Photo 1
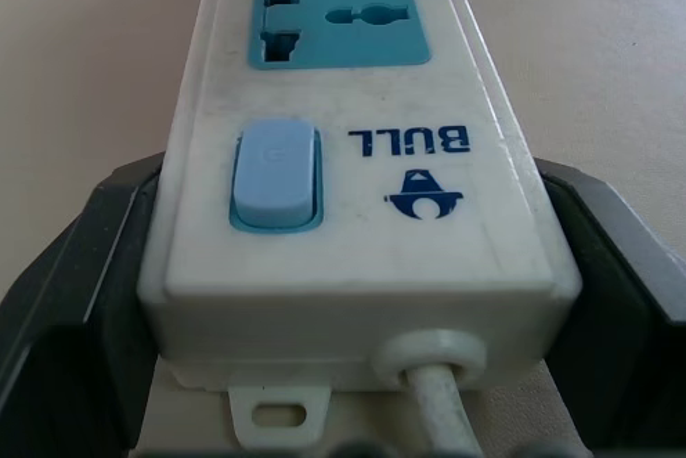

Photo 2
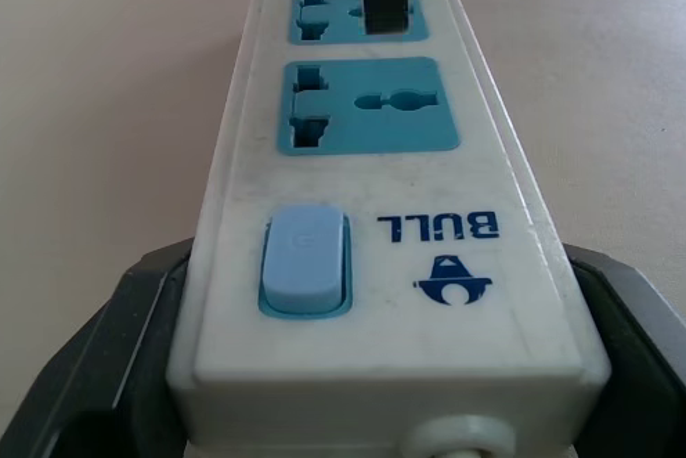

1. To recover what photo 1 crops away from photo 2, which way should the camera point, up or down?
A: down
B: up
B
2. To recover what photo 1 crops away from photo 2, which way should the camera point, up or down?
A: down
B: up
B
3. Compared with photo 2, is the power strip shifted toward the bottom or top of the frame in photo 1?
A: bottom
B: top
B
